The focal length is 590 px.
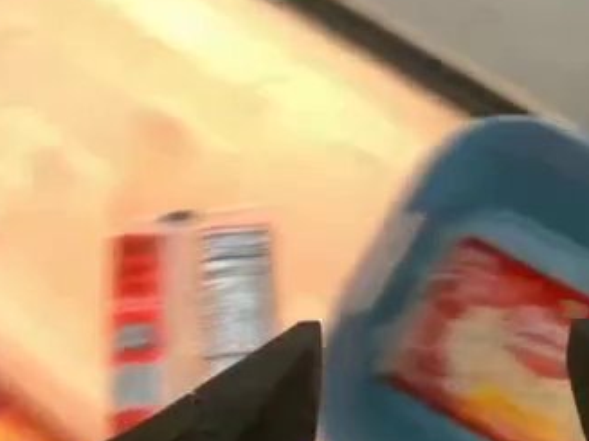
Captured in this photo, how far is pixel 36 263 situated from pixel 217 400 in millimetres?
394

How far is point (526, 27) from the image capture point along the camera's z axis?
1.203 metres

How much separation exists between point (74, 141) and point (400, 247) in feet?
0.868

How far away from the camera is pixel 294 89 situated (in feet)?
1.351

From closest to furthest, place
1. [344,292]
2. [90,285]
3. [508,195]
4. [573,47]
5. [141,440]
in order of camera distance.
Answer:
[141,440] < [508,195] < [344,292] < [90,285] < [573,47]

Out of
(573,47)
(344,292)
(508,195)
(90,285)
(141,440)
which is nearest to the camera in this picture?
(141,440)

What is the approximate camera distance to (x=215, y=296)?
38.7cm

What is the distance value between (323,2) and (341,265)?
18.0cm

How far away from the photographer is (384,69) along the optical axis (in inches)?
15.71

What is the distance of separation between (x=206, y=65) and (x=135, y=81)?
5.2cm

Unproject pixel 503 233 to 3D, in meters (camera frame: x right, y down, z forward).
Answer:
(0.133, 0.008, 0.357)

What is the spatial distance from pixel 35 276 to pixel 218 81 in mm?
184

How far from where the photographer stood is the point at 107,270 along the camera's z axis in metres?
0.419

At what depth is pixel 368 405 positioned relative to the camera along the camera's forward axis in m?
0.325

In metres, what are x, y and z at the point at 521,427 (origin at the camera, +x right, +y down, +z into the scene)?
(0.135, 0.124, 0.328)

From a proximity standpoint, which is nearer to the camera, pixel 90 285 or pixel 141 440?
pixel 141 440

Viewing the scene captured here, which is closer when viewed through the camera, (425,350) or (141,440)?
(141,440)

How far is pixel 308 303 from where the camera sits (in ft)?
1.261

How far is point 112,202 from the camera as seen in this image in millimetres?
427

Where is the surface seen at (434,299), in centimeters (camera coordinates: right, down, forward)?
(8.8, 5.0, 35.4)

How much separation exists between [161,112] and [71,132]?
6.7 centimetres

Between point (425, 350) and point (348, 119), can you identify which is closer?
point (425, 350)

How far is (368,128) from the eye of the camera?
1.296ft
